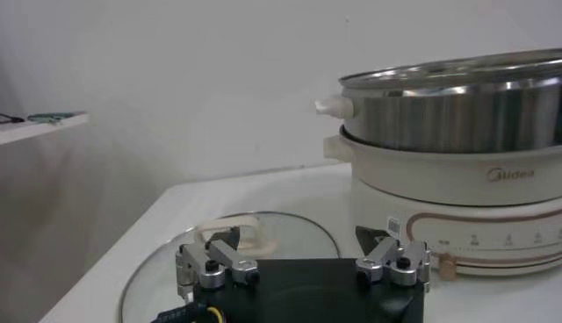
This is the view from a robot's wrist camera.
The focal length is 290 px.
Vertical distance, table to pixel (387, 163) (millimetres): 131
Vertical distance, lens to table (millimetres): 251
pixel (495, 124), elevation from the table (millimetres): 177
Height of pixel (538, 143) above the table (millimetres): 156
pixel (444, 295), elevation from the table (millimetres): 0
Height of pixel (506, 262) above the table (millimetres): 31
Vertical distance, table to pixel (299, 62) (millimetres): 251
